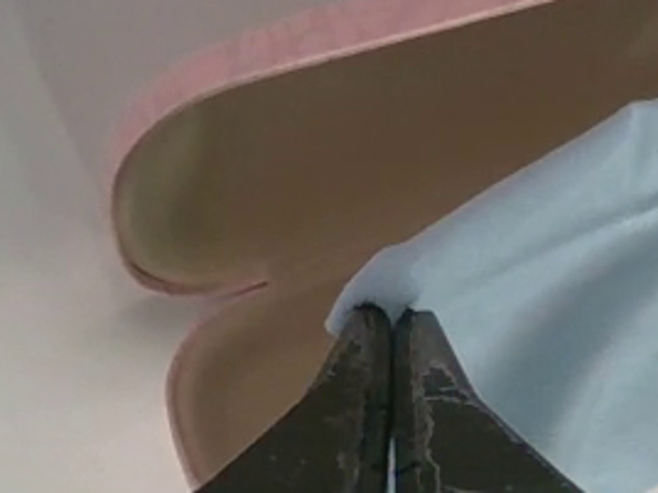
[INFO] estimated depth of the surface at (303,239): 20.2 centimeters
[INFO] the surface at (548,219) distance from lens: 16.1 centimeters
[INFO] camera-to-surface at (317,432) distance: 9.8 centimeters
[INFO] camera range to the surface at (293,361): 20.9 centimeters
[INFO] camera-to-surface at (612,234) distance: 16.8 centimeters
